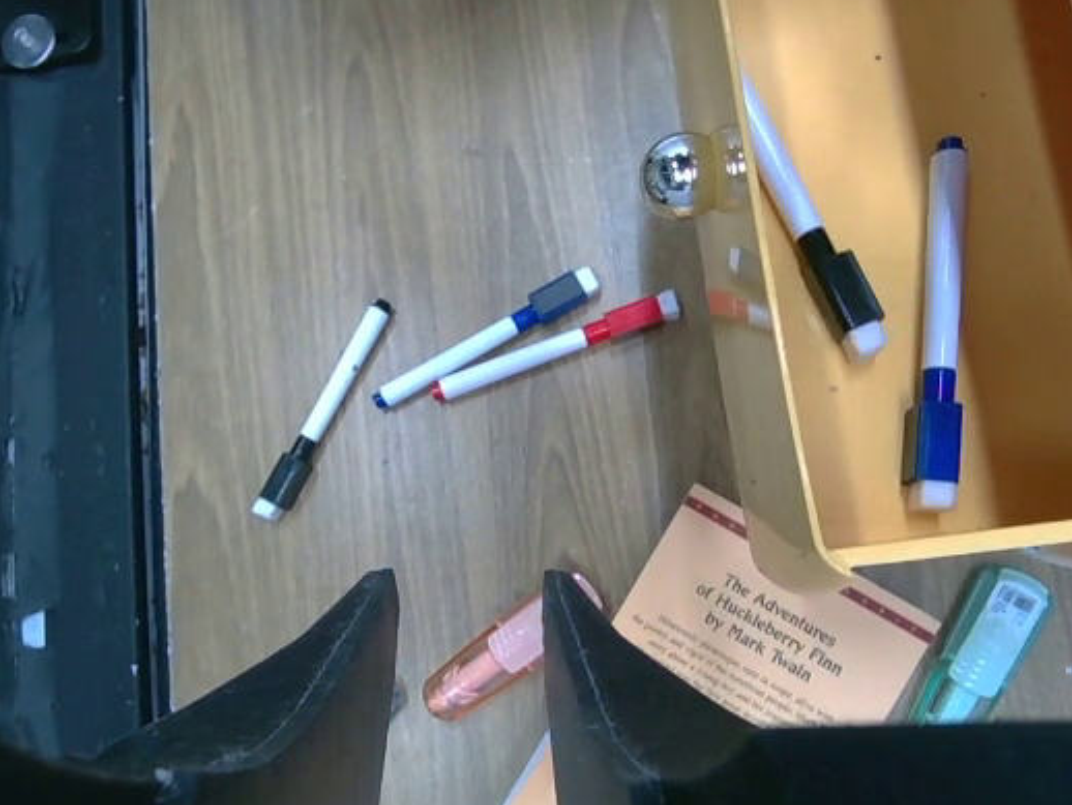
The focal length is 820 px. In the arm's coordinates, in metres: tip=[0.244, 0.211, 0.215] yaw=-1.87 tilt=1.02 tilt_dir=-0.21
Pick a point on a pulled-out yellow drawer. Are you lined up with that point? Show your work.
Pulled-out yellow drawer: pixel (870, 71)
Spot straight below the gripper: (552, 598)
Offset right in the picture ≈ 0.111 m
Offset up in the picture ≈ 0.161 m
Picture right, in the arm's axes = (cos(yaw), sin(yaw)) = (cos(-1.87), sin(-1.87)) = (-0.295, -0.956)
Picture up, in the arm's axes = (-sin(yaw), cos(yaw)) = (0.956, -0.295)
Move = offset right * picture right + offset up * picture up = 0.111 * (-0.295, -0.956) + 0.161 * (0.956, -0.295) = (0.121, -0.154) m
Goal = tip + move = (0.244, 0.211) + (0.121, -0.154) = (0.365, 0.057) m
Distance to move = sqrt(0.121^2 + (-0.154)^2) = 0.196 m
Lined up (within 0.02 m)? 0.196 >= 0.02, so no
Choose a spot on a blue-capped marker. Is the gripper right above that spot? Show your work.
Blue-capped marker: pixel (934, 423)
Spot straight below the gripper: (552, 598)
Offset right in the picture ≈ 0.116 m
Offset up in the picture ≈ 0.046 m
Picture right, in the arm's axes = (cos(yaw), sin(yaw)) = (cos(-1.87), sin(-1.87)) = (-0.295, -0.956)
Picture up, in the arm's axes = (-sin(yaw), cos(yaw)) = (0.956, -0.295)
Move = offset right * picture right + offset up * picture up = 0.116 * (-0.295, -0.956) + 0.046 * (0.956, -0.295) = (0.010, -0.124) m
Goal = tip + move = (0.244, 0.211) + (0.010, -0.124) = (0.254, 0.087) m
Distance to move = sqrt(0.010^2 + (-0.124)^2) = 0.124 m
Lined up (within 0.02 m)? 0.124 >= 0.02, so no
